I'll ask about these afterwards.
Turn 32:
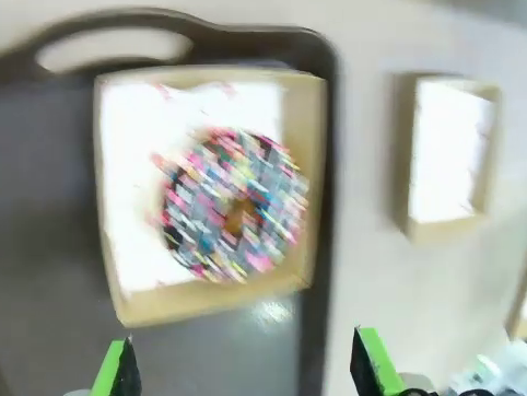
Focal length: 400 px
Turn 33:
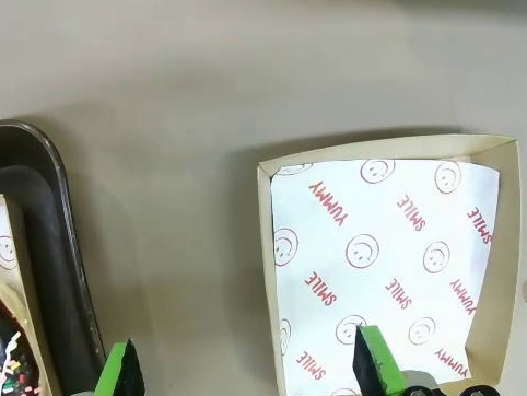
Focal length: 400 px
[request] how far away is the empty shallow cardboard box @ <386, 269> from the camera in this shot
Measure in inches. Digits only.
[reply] 7.8
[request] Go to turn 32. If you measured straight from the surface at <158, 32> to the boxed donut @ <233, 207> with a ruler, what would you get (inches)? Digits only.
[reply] 4.5
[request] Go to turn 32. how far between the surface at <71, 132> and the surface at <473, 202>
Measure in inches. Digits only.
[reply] 15.6
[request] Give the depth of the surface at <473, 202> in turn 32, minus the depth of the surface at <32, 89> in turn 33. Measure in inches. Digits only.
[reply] 9.1
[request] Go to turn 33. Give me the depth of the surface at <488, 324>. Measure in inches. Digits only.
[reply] 7.9
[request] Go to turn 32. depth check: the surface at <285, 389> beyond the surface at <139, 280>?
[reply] yes
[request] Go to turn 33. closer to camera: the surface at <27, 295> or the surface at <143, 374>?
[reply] surface at <27, 295>
